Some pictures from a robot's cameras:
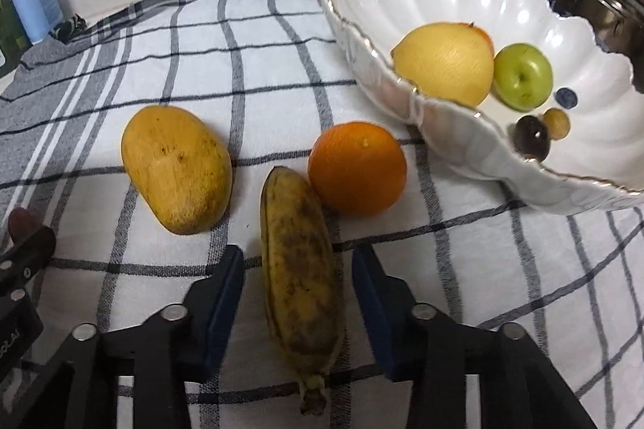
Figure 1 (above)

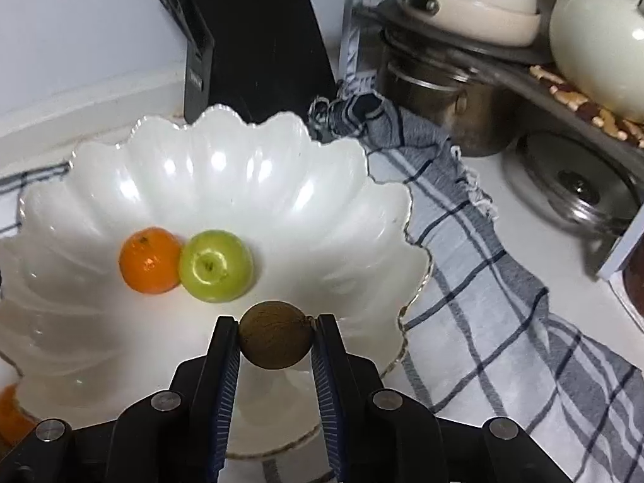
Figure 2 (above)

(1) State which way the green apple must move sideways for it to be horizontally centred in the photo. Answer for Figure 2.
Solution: right
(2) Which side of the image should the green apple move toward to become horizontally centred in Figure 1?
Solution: left
